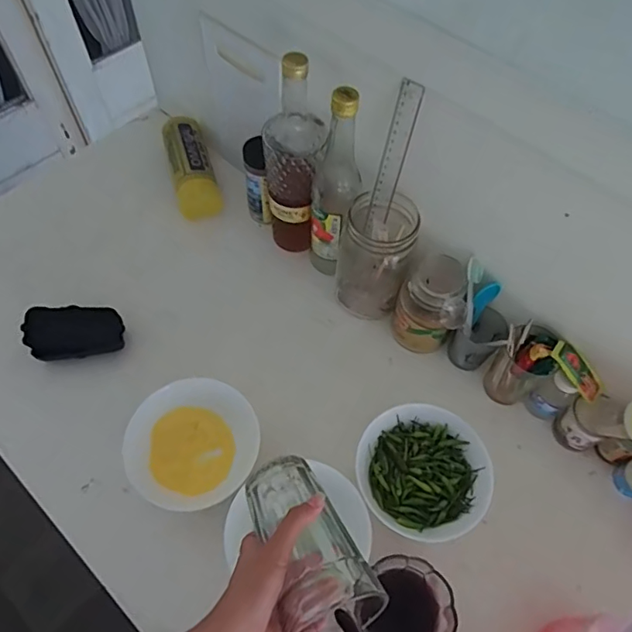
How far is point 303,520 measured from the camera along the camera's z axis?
0.366 m

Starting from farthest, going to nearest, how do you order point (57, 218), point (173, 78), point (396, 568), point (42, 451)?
point (173, 78) → point (57, 218) → point (42, 451) → point (396, 568)

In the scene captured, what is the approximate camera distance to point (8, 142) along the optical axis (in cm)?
153.7

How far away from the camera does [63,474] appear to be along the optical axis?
58.4 cm

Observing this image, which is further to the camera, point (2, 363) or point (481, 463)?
point (2, 363)

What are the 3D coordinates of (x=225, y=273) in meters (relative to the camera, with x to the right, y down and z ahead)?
(-0.128, -0.061, 0.730)

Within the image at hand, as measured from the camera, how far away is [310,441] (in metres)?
0.681

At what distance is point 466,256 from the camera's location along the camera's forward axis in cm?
59.4

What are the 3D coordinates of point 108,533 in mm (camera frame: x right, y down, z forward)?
(-229, 239, 566)

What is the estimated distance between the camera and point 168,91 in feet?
2.773

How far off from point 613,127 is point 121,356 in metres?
0.630

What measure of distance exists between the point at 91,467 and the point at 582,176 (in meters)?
0.652

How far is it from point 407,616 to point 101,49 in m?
1.730

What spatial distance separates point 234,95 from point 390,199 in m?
0.301

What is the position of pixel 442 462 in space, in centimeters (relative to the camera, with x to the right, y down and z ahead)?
(14.1, 16.4, 57.5)

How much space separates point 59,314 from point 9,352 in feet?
0.340

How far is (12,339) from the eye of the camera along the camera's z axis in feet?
2.215

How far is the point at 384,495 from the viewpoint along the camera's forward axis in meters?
0.559

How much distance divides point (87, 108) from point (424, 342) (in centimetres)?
147.4

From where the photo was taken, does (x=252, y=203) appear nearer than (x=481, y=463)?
No

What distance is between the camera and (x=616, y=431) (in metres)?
0.556

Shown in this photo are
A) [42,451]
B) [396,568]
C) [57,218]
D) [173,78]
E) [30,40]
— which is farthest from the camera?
[30,40]
